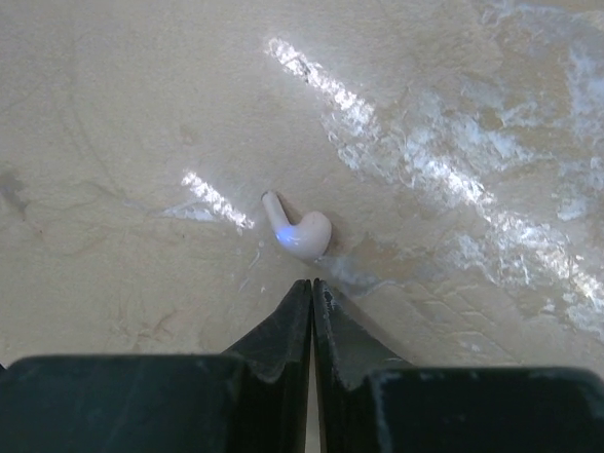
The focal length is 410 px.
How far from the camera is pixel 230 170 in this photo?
0.529 ft

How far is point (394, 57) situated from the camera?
0.474ft

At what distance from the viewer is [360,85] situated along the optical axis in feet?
0.48

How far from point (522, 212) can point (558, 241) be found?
0.01 meters

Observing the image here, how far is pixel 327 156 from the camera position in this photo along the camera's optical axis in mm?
151

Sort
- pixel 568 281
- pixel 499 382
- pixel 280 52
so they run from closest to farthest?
pixel 499 382 < pixel 568 281 < pixel 280 52

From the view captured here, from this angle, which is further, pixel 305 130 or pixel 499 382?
pixel 305 130

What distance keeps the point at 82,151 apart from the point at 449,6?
0.520 ft

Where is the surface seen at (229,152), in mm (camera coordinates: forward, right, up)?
(161, -28, 29)

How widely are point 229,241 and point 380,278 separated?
6.1cm

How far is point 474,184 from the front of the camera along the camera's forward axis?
0.451 ft

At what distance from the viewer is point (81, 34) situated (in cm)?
18.0

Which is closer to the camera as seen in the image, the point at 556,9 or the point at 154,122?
the point at 556,9

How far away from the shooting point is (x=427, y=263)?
0.464 feet

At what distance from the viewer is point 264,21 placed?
0.16 meters

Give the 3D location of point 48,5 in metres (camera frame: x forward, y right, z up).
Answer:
(0.184, -0.112, 0.098)

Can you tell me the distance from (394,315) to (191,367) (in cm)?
12.1

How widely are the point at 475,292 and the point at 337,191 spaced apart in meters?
0.06

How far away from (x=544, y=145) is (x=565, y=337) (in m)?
0.06

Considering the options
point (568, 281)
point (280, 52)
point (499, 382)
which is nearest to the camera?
point (499, 382)

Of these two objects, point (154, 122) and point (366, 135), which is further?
point (154, 122)

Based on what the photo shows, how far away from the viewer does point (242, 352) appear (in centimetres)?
8.0

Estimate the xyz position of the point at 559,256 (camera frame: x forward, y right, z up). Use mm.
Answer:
(130, 86, -10)
